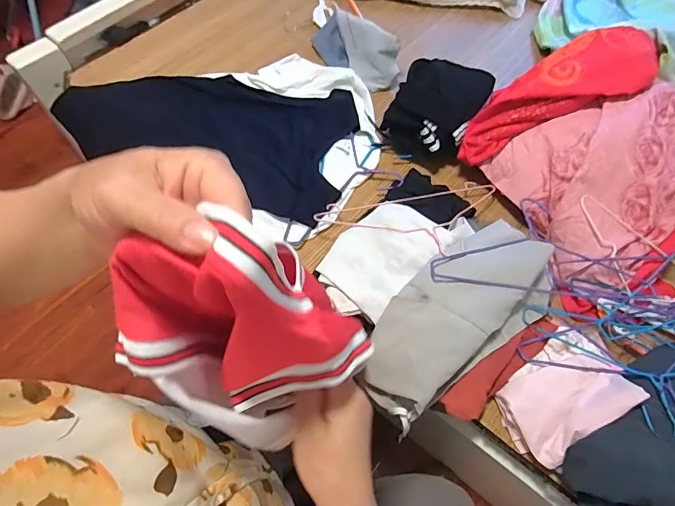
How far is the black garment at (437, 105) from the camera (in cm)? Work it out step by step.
Edges: (457, 63), (405, 157)
Physical size ≈ 23.0 cm
Apparent size = √((457 - 405)² + (157 - 63)²) = 107 px
Focal length ≈ 410 px
Distance = focal length × physical size / apparent size = 410 × 23.0 / 107 = 88.1 cm
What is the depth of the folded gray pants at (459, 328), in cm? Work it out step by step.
Edges: (372, 398), (549, 243)
Physical size ≈ 37.6 cm
Apparent size = √((549 - 372)² + (398 - 243)²) = 235 px
Distance = focal length × physical size / apparent size = 410 × 37.6 / 235 = 65.6 cm
